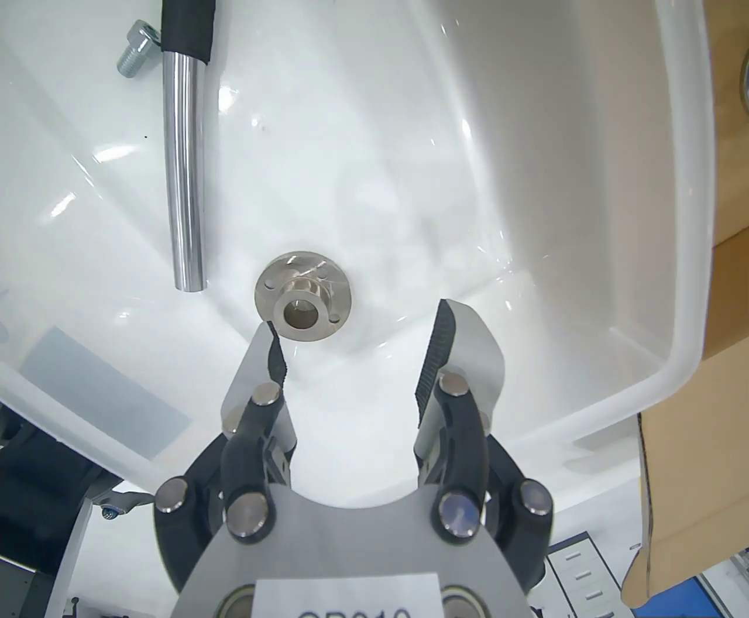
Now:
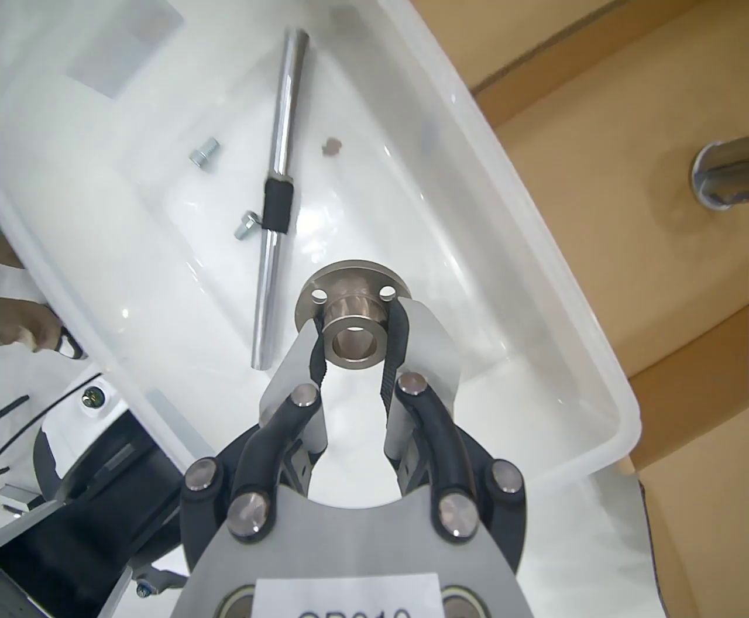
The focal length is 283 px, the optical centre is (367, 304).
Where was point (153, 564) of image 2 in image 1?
[115, 489]
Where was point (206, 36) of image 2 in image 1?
out of view
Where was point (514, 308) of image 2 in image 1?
[531, 206]
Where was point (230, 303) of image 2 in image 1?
[128, 194]
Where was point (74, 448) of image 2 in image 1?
out of view
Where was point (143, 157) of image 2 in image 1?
out of view
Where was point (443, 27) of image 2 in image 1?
out of view
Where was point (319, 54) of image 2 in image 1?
out of view
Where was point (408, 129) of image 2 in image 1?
out of view
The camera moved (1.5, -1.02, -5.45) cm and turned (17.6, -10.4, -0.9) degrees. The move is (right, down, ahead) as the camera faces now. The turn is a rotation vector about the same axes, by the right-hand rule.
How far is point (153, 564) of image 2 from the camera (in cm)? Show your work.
Match in image 1: (115, 489)
Lens distortion: too large to triangulate
Estimated depth ≈ 55.2 cm
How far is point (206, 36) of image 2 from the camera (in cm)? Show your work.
Match in image 1: out of view, so can't triangulate
Estimated depth ≈ 18.3 cm
